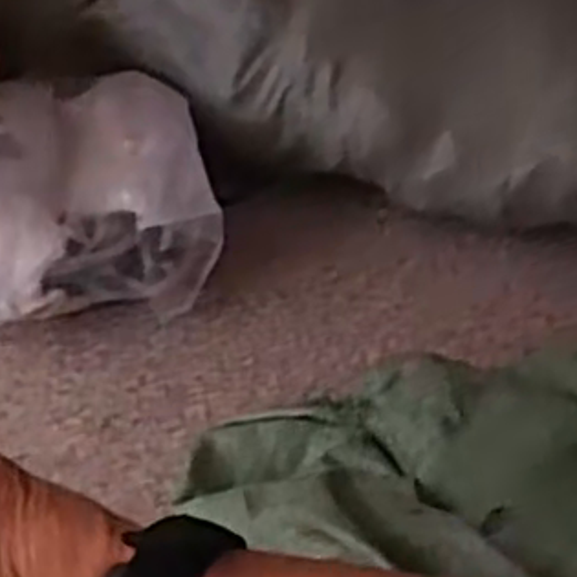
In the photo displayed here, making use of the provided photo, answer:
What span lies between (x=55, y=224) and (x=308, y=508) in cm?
51.0

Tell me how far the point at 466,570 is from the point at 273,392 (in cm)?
44.2

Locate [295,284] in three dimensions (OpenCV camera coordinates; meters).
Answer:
(0.009, -0.003, 1.359)

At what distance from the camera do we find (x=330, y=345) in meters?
1.265

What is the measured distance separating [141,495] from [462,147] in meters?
0.610

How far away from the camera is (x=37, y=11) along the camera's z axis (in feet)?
4.970

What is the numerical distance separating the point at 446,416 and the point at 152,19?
714mm

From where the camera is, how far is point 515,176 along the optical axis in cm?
133.7

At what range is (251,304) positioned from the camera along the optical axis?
4.343 ft

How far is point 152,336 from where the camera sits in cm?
126.5

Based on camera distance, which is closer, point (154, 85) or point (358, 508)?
point (358, 508)

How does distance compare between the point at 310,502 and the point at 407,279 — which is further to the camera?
the point at 407,279

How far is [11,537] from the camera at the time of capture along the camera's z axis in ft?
1.124

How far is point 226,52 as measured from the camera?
1.422 meters

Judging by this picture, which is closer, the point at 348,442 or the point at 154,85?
the point at 348,442

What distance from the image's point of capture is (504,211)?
4.458ft

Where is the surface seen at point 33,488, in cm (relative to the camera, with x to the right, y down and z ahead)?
(-8.0, 6.3, 35.7)

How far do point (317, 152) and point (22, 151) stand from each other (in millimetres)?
354

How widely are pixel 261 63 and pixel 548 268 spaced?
42.6 cm

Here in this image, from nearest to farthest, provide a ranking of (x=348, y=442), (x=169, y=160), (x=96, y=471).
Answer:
(x=348, y=442) → (x=96, y=471) → (x=169, y=160)

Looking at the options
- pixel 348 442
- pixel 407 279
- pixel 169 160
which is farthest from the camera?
pixel 407 279

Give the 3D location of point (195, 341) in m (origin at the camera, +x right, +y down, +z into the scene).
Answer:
(-0.103, 0.059, 1.263)

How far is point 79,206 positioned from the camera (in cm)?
123.6
